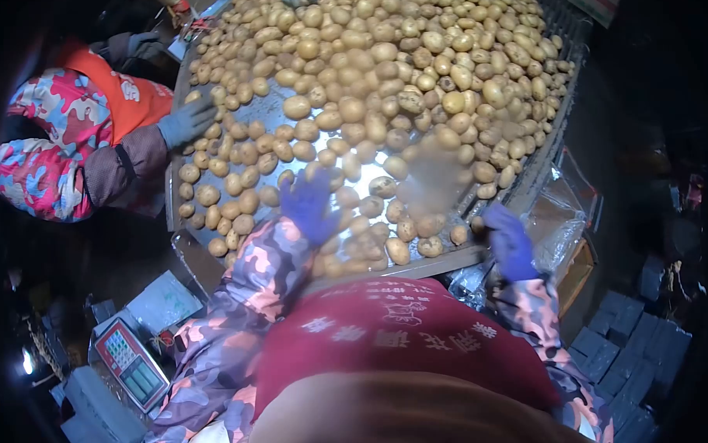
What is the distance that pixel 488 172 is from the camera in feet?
1.501

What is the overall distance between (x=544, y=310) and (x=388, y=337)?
30.5 cm

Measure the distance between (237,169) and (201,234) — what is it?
7.54 inches

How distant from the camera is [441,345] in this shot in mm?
161

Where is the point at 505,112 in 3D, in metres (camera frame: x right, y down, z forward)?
(0.351, -0.257, 0.435)

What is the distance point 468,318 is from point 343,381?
0.167m

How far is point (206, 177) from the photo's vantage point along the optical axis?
510 mm

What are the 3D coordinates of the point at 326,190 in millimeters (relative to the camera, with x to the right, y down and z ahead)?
(-52, -59, 453)

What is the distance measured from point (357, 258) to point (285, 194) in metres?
0.193

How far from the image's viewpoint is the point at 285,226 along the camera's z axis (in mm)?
361

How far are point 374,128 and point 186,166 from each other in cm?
45.1

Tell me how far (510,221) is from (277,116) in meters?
0.521

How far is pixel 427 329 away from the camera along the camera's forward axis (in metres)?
0.188

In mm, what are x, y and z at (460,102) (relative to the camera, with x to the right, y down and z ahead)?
(216, -244, 410)

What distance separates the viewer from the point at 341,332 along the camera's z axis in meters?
0.185

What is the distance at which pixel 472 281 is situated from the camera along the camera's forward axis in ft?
1.606

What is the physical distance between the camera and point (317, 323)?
206mm

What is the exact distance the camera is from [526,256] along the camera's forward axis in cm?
31.5

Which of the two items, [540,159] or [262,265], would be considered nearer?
[262,265]
